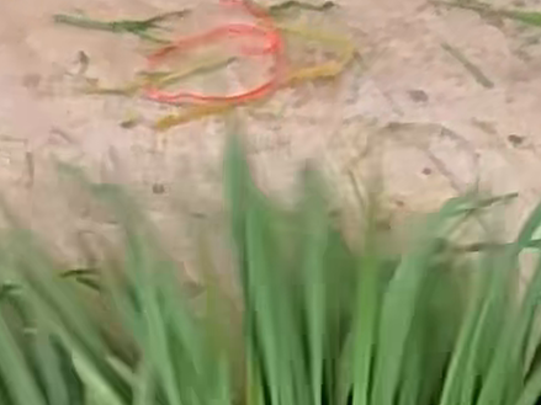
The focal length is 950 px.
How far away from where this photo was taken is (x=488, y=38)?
0.783 m

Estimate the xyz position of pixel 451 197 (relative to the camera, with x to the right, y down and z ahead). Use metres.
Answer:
(0.119, -0.003, 0.646)

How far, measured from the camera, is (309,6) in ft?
2.599

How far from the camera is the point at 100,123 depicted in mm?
651

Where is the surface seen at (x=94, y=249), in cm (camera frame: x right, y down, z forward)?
(-10.4, 2.7, 55.4)

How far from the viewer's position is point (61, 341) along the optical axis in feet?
1.539

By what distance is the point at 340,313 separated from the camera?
0.377m

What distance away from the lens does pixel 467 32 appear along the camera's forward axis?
2.576 ft

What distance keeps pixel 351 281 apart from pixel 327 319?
0.74 inches

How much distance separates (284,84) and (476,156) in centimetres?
14.6

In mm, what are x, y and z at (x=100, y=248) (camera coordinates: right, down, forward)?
(-101, 27, 556)

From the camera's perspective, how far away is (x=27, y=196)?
1.925ft

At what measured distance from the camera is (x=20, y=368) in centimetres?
45.6

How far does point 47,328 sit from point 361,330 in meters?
0.186

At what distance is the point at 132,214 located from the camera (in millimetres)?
587

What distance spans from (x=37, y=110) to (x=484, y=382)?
1.306 feet

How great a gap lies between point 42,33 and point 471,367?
47.1cm
